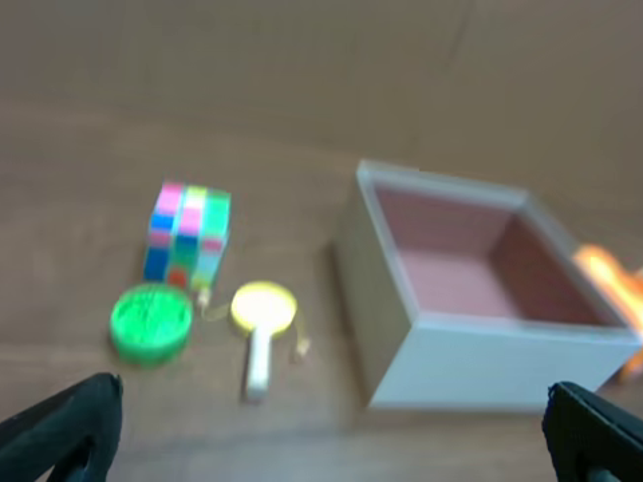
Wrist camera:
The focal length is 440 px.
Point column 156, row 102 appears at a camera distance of 0.569m.
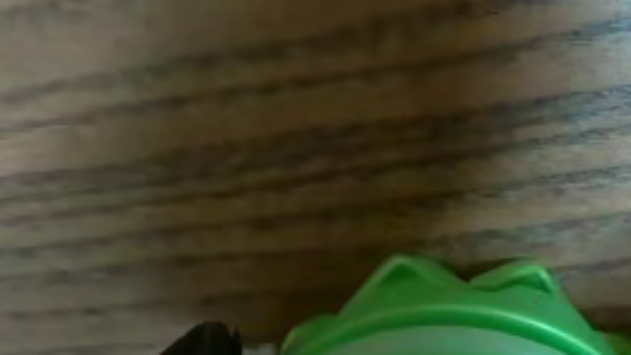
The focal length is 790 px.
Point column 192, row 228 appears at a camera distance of 0.106m.
